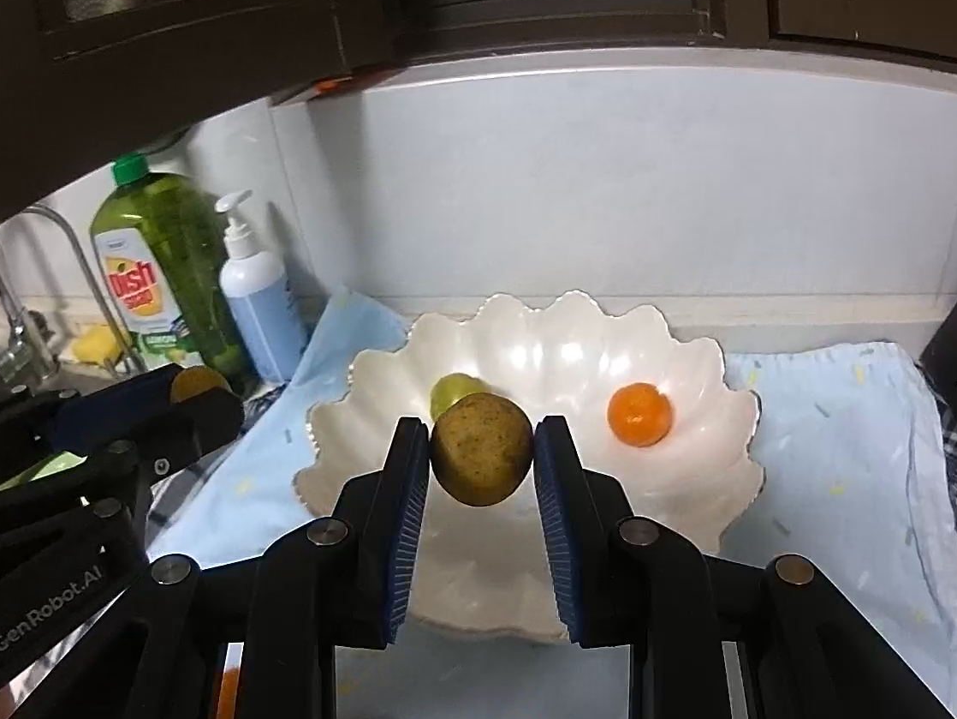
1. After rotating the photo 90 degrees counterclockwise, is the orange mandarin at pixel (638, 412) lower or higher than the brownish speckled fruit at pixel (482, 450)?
higher
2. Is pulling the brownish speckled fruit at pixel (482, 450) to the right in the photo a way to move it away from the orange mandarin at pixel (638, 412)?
no
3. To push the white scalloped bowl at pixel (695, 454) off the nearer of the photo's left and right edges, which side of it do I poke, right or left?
left
